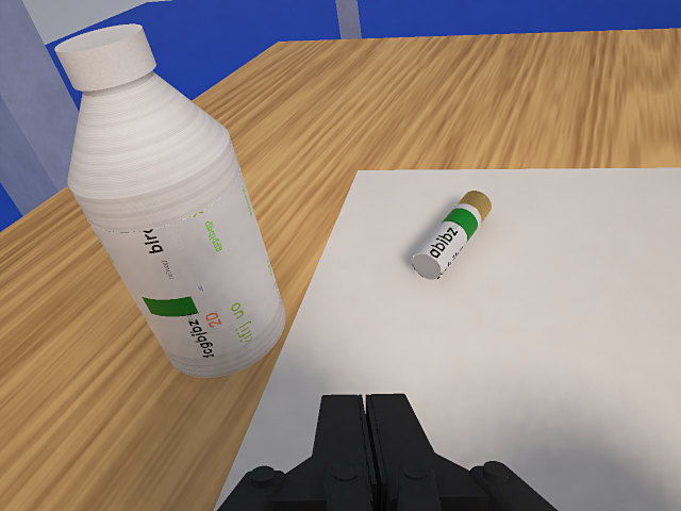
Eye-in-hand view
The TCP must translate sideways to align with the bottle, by 7 cm left.
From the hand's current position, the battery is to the right.
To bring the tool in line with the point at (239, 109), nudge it left.
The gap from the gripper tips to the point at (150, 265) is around 11 cm.
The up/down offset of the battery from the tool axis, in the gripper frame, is 3 cm up.
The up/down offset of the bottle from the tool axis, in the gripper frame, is 5 cm up.
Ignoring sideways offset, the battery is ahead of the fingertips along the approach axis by 14 cm.
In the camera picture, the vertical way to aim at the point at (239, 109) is up.
